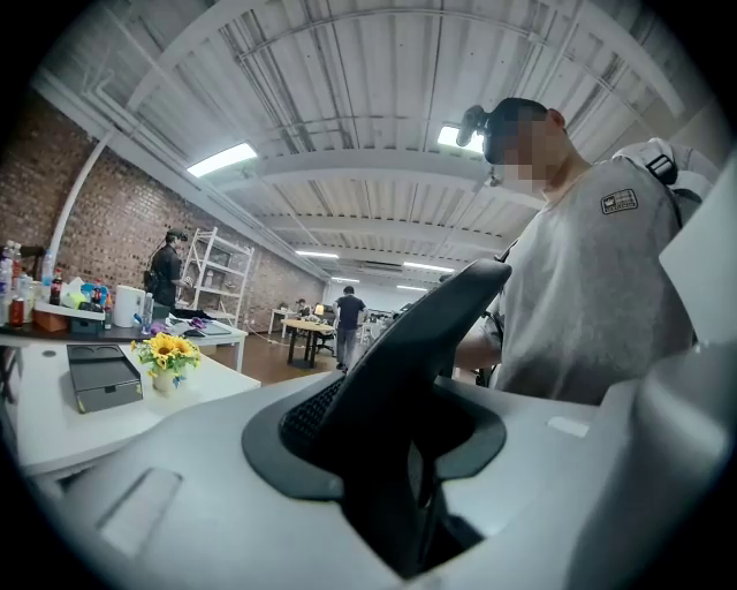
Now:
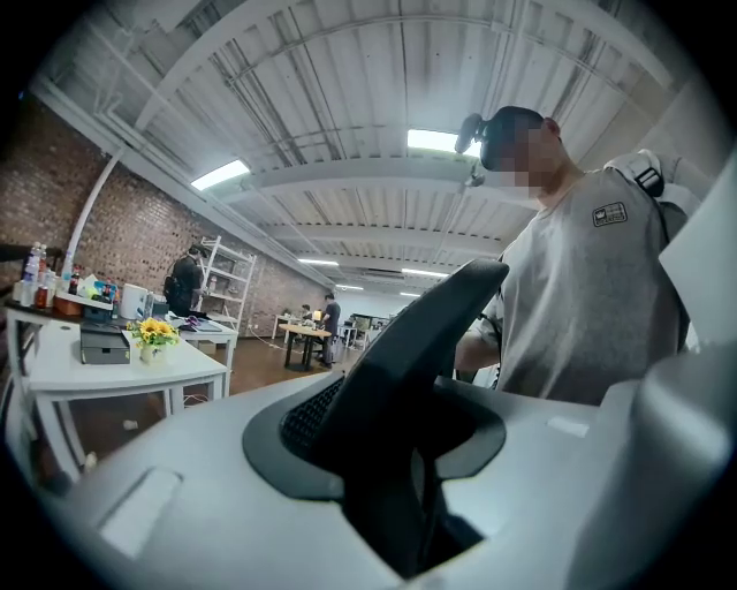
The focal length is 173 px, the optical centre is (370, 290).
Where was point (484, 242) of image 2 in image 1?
[486, 238]
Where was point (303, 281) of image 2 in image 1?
[298, 274]
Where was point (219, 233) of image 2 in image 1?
[214, 224]
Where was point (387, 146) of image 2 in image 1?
[404, 139]
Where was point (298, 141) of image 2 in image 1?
[310, 126]
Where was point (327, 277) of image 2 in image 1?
[323, 269]
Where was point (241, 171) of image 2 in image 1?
[246, 155]
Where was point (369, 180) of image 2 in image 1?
[384, 172]
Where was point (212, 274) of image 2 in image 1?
[208, 269]
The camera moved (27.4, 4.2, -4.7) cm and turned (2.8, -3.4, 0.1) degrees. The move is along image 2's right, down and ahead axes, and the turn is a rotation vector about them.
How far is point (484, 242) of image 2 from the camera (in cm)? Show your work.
Match in image 1: (486, 238)
Lens distortion: too large to triangulate
Depth by eye ≈ 304.0 cm
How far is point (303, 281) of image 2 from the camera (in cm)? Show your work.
Match in image 1: (298, 274)
Lens distortion: small
Without the rotation = (298, 274) rotated by (-2.8, 3.4, -0.1) degrees = (310, 283)
Parallax in x = 310 - 303 = 7 px, too small to triangulate
Depth by eye ≈ 593.6 cm
